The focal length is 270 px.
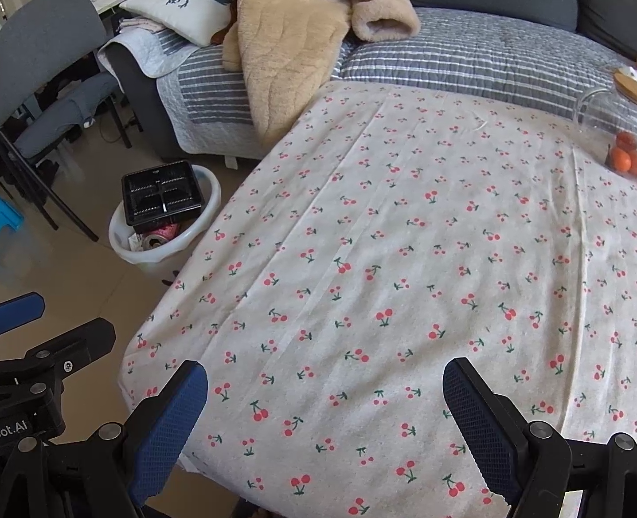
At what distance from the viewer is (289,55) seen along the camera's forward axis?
49.0cm

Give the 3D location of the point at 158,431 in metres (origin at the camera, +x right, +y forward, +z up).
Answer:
(-0.045, 0.065, -0.047)

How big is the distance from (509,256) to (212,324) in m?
0.306

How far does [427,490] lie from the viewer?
16.8 centimetres

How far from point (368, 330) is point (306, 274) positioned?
82 mm

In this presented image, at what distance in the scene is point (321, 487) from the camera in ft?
0.610

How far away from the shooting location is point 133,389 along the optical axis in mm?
241

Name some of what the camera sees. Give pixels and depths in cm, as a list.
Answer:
- counter (415,258): 28.1 cm

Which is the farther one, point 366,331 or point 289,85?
point 289,85

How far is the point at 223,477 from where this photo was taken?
20.1cm

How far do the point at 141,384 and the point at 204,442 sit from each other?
0.287 ft

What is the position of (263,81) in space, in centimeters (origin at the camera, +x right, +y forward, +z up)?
(-10.9, 51.0, 34.7)

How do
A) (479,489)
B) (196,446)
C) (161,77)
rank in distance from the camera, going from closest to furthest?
(479,489) < (196,446) < (161,77)

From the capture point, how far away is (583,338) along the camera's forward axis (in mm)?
184

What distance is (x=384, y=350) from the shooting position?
0.810 feet

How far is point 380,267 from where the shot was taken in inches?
11.22

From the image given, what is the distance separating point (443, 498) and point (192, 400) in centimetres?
20.4

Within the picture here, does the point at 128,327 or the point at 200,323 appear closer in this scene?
the point at 200,323
